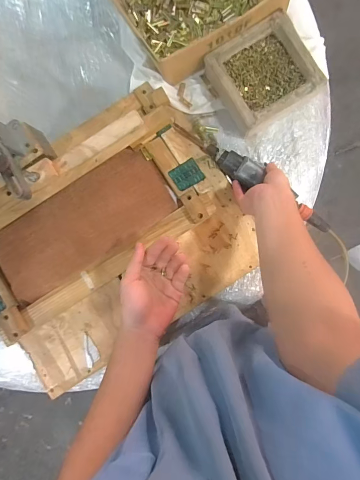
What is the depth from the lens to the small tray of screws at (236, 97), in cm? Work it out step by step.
Opposite edges: (220, 101), (306, 47)
True size across the view ≈ 19.7 cm
Size in the image = √((306 - 220)² + (101 - 47)²) = 102 px
Focal length ≈ 330 px
Depth = focal length · true size / size in the image = 330 · 19.7 / 102 = 63.7 cm
